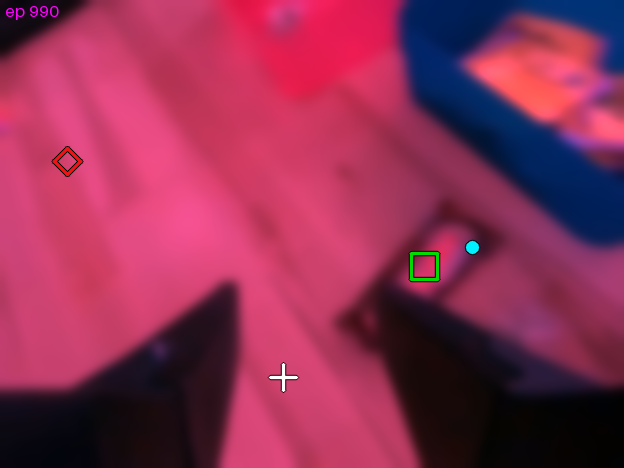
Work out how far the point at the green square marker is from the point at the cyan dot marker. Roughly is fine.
Roughly 0.03 m.
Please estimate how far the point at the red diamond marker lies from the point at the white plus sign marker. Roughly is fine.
It's about 0.27 m.
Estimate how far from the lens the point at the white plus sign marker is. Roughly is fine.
I'd say 0.25 m.
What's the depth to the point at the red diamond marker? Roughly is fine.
About 0.35 m from the camera.
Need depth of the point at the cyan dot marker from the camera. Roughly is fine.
Maybe 0.24 m.
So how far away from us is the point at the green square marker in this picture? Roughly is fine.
The camera is 0.23 m from the point at the green square marker.
